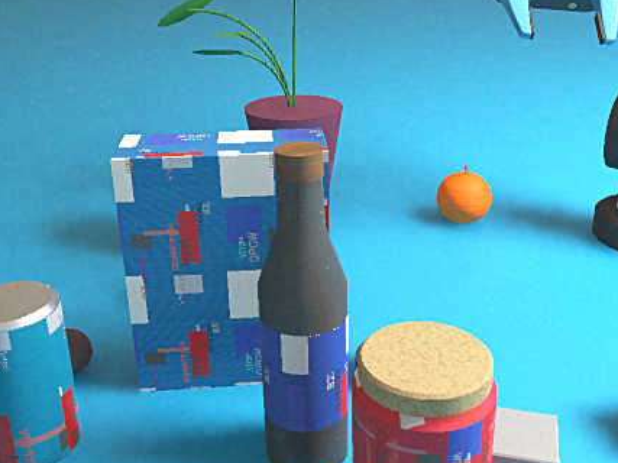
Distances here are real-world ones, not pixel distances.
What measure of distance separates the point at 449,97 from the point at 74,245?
870 mm

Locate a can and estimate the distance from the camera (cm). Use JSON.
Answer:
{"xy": [20, 374], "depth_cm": 50.1}

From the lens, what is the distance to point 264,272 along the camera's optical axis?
48.2cm

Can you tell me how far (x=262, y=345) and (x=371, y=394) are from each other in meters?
0.115

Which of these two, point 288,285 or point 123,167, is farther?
point 123,167

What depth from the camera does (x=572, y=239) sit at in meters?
0.865

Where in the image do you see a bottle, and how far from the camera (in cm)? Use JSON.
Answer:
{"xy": [303, 324], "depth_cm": 47.3}

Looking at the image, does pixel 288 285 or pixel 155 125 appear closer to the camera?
pixel 288 285

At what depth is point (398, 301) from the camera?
0.743 meters

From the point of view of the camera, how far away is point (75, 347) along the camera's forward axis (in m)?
0.624

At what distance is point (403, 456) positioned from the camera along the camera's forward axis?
1.316 ft

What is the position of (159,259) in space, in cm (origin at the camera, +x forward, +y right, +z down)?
(57.0, -11.4, 2.1)

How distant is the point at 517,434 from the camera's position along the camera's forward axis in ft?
1.594

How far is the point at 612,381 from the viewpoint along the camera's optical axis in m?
0.616

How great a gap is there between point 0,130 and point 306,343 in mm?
1043

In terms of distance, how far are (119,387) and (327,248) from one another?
257mm

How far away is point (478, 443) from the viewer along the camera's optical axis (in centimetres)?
40.5

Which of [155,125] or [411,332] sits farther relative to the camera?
[155,125]

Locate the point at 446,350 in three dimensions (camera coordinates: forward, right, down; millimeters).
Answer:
(423, 78, 68)
